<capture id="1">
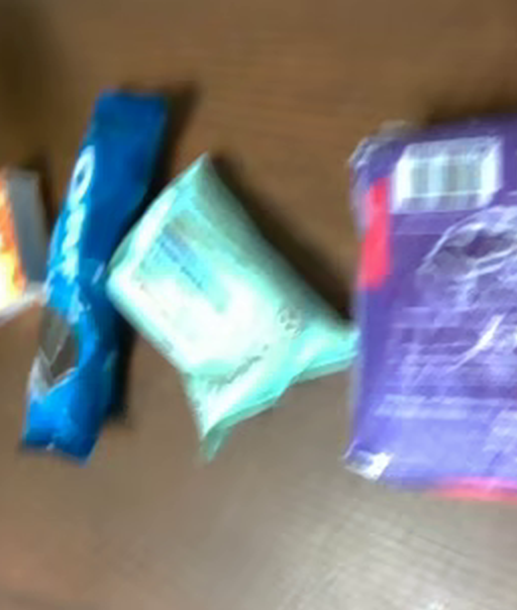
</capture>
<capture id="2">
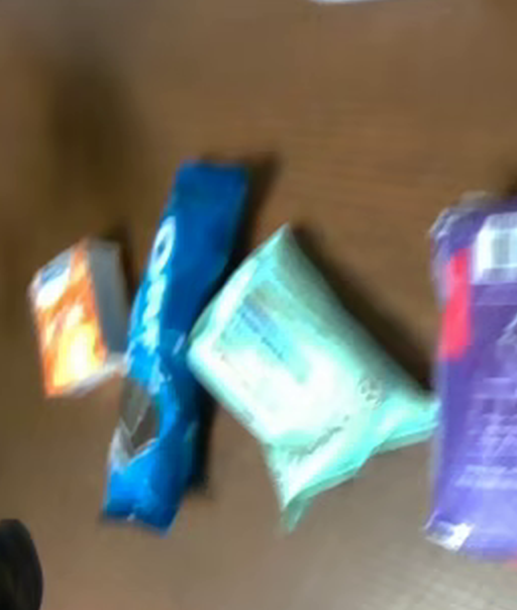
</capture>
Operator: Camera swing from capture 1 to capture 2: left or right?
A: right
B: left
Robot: B
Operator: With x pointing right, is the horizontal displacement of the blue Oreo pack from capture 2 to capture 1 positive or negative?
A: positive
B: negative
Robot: B
